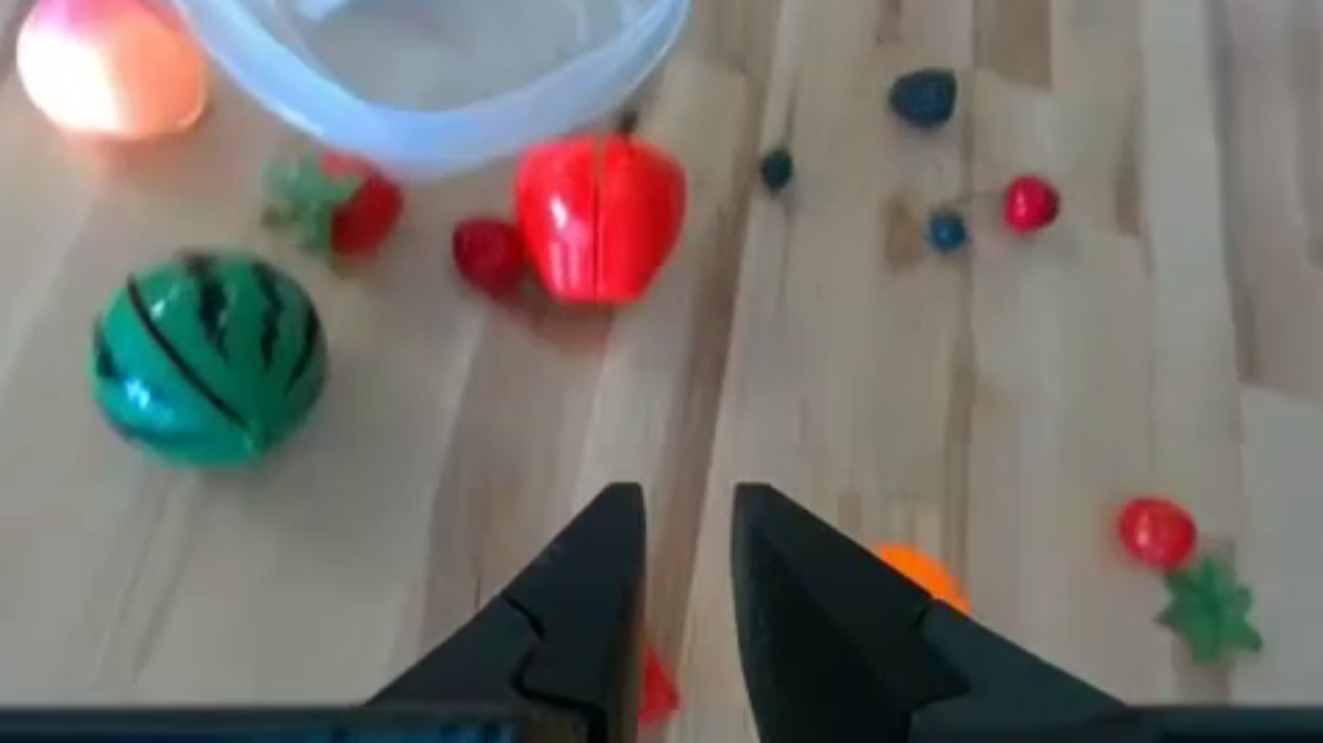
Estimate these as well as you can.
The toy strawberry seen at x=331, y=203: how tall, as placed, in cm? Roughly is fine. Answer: 3 cm.
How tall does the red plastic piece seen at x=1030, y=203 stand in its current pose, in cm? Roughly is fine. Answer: 2 cm.
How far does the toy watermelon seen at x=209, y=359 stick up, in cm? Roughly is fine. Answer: 6 cm.
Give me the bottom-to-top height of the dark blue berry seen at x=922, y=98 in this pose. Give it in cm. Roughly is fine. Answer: 2 cm.
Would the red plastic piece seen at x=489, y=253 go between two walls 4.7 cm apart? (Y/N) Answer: Y.
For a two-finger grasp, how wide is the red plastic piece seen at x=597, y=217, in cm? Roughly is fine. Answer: 5 cm.
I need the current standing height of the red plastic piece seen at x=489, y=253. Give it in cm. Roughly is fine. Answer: 2 cm.
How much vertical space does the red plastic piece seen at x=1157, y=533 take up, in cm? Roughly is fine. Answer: 2 cm.
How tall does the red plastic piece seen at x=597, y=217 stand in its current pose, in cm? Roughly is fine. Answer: 5 cm.
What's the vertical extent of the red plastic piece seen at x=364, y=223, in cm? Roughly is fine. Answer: 3 cm.
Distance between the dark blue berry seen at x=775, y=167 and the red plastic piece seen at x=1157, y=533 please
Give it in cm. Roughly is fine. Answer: 19 cm.
